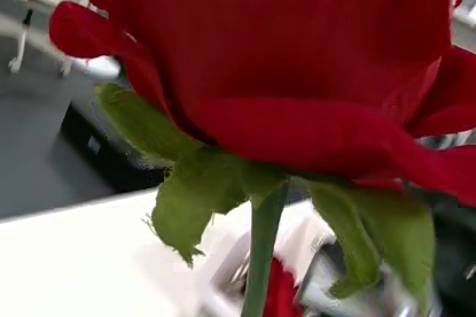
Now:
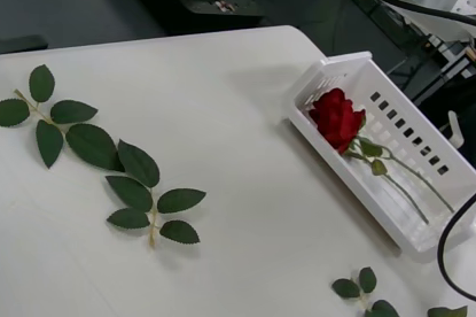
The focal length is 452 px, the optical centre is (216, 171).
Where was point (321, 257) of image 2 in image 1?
out of view
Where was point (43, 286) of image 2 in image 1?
out of view
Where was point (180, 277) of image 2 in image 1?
out of view
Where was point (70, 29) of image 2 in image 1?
[2, 197]
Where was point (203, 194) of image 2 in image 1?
out of view
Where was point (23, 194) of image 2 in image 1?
out of view
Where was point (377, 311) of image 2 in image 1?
out of view
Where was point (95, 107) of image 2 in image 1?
out of view
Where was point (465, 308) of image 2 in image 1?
out of view
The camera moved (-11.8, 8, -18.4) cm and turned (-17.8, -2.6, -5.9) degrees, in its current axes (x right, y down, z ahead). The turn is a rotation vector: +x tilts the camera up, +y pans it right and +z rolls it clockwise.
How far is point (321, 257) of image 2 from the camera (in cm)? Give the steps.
Same point in image 1: out of view, so can't triangulate
Estimated depth ≈ 62.8 cm
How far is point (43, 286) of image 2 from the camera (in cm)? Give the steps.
Same point in image 1: out of view, so can't triangulate
Estimated depth ≈ 38.9 cm
